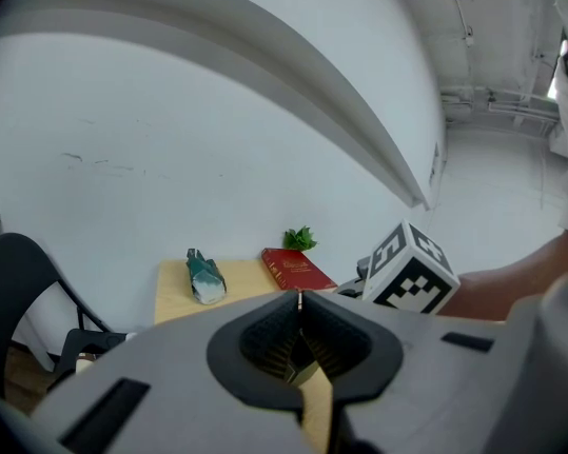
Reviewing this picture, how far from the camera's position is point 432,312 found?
0.101m

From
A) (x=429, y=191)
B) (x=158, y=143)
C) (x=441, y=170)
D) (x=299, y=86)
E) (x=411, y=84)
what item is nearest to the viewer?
(x=158, y=143)

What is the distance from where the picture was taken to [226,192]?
1.688ft

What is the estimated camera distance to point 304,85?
488 millimetres

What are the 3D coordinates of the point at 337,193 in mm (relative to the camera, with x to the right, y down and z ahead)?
(288, -180, 807)

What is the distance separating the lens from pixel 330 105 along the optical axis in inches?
22.84

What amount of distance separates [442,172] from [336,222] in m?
2.692

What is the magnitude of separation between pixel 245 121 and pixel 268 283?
1.793 ft

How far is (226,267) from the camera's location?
0.552 meters

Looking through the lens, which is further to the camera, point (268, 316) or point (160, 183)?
point (160, 183)

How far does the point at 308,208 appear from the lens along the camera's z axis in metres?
0.732

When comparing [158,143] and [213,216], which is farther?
[213,216]

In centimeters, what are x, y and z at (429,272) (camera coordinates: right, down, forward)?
(11.7, 4.0, 9.8)

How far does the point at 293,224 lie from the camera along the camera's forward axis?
721 mm

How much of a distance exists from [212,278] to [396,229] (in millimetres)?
381

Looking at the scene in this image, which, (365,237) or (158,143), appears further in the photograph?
(365,237)

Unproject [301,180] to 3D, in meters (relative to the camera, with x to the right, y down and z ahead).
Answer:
(0.075, -0.199, 0.657)

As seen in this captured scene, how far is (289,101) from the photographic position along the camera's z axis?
1.617ft

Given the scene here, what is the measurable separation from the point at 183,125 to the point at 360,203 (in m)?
1.014

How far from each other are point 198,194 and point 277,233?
13.81 inches

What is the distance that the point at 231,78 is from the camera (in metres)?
0.371

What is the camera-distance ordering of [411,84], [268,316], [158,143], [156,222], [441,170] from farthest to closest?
[441,170] > [411,84] > [156,222] > [158,143] > [268,316]

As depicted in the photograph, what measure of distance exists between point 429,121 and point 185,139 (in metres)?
2.046
